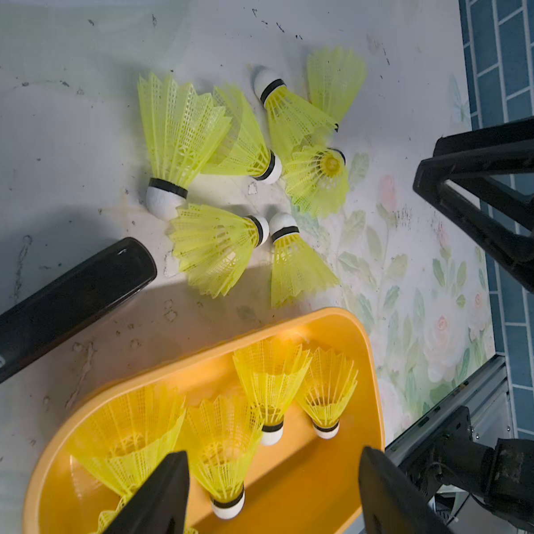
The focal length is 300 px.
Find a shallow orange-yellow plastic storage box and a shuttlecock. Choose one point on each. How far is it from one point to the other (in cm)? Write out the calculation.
Shallow orange-yellow plastic storage box: at (302, 494), depth ≈ 26.8 cm
Shuttlecock: at (186, 125), depth ≈ 19.3 cm
Difference across the image ≈ 28.4 cm
Depth difference = 26.8 − 19.3 = 7.5 cm
Straight-line distance = √(difference across the image² + depth difference²) = √(28.4² + 7.5²) = 29.4 cm
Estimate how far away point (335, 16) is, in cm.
35.1
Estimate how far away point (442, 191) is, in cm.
14.2
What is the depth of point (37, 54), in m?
0.186
